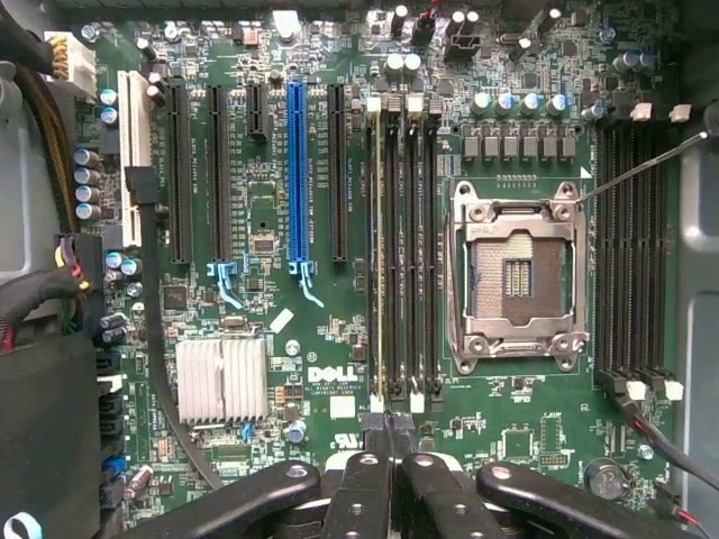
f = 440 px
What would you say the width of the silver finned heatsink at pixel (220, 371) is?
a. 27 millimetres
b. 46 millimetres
b. 46 millimetres
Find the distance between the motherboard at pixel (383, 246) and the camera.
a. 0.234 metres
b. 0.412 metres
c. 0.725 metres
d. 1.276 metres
a. 0.234 metres
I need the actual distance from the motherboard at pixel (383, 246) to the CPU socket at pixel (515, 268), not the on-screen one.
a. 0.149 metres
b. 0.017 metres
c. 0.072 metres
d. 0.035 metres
c. 0.072 metres
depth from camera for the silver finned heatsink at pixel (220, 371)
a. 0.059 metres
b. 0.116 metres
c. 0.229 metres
c. 0.229 metres
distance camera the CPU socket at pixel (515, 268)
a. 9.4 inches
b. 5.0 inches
a. 9.4 inches
